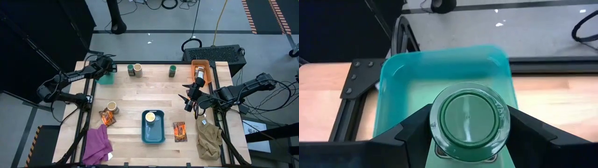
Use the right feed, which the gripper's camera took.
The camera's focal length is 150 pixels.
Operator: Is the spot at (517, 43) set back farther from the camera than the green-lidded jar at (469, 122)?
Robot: yes
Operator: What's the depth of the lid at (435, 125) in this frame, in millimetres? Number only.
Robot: 77
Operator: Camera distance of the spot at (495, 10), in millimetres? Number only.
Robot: 1389
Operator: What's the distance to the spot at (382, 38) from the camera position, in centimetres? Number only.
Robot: 118.4
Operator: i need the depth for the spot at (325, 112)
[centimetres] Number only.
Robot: 21.3
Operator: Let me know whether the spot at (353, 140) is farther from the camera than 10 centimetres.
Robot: yes
